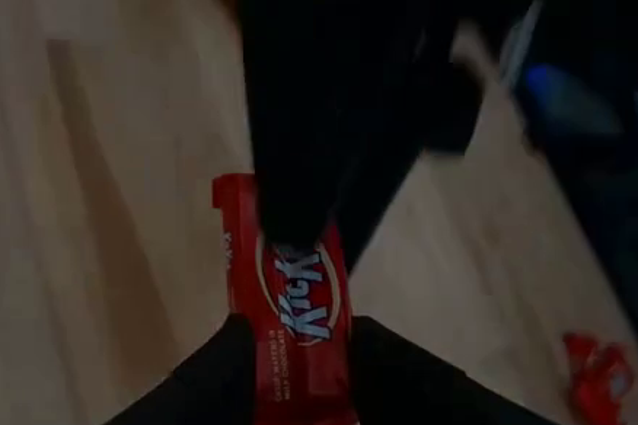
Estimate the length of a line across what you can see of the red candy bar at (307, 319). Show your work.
Real size: about 2.0 cm
Endpoints: (253, 326), (349, 314)
Size in pixels = sqrt((349 - 253)^2 + (326 - 314)^2) = 97 px
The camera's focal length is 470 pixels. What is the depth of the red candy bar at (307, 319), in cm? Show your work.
Distance = focal length * real size / size in pixels = 470 * 2.0 / 97 = 9.7 cm
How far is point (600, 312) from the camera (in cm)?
40.7
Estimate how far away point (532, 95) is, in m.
0.511
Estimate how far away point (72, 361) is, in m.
0.186
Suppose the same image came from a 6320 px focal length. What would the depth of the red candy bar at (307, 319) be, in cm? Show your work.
Distance = focal length * real size / size in pixels = 6320 * 2.0 / 97 = 130.3 cm
